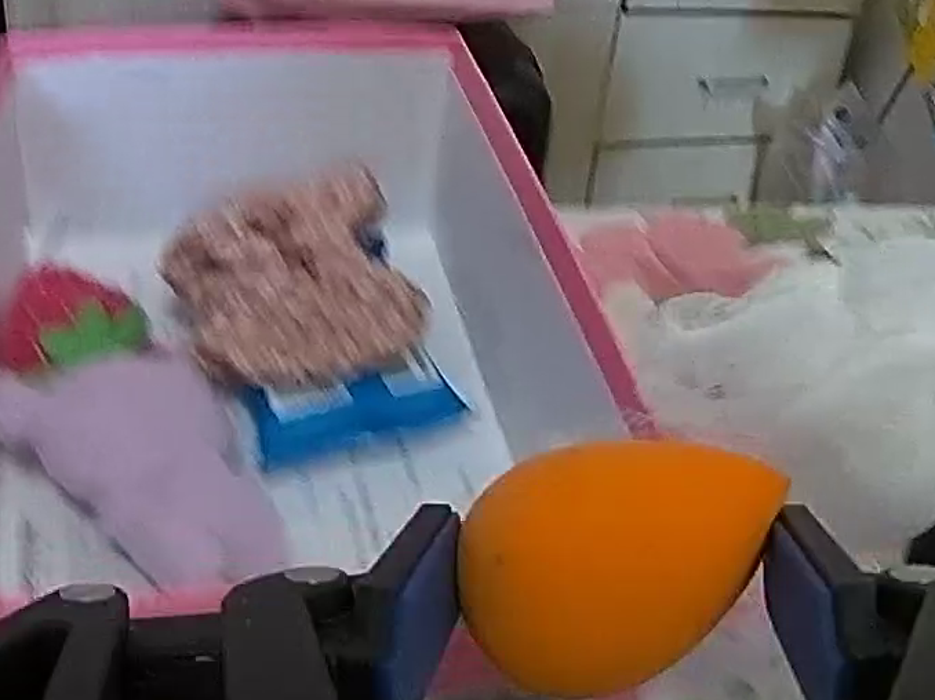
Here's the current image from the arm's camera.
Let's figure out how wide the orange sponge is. ~4.0 centimetres.
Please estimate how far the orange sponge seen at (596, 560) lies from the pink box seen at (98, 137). ~37.3 centimetres.
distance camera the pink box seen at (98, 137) ~41.3 centimetres.
